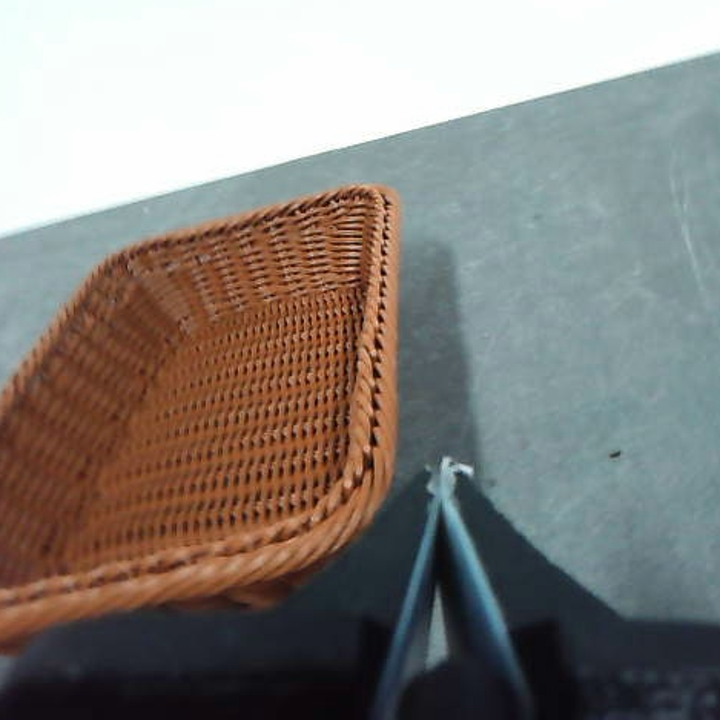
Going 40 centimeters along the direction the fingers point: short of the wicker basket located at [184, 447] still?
Nope.
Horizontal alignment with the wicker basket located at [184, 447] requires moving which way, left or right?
Left!
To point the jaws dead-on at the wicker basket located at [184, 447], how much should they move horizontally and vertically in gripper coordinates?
Left: 13.0 centimeters, then down: 9.8 centimeters.
